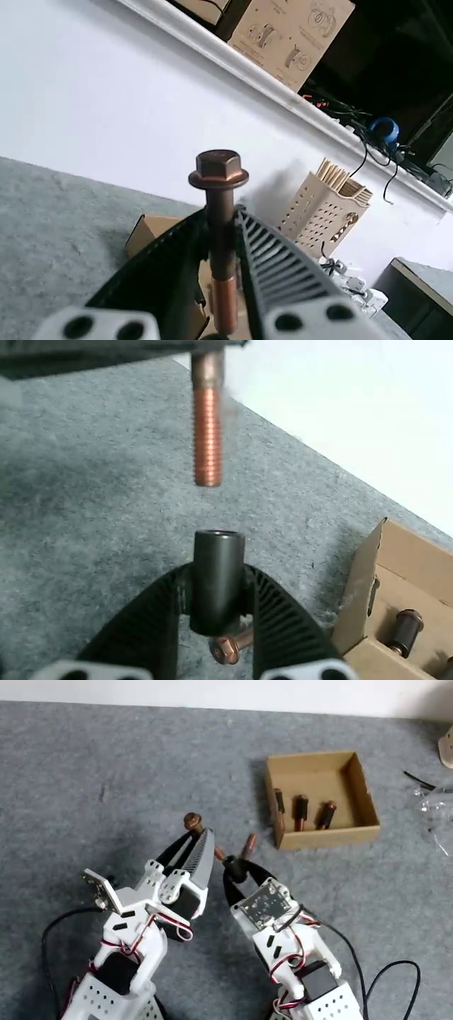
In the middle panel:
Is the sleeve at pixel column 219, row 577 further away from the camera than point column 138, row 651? yes
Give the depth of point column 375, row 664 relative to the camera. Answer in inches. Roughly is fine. ~8 inches
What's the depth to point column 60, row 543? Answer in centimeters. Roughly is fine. ~22 centimeters
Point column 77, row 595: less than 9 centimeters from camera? no
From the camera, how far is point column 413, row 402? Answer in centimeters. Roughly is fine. ~38 centimeters
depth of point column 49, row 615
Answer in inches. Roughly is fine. ~7 inches
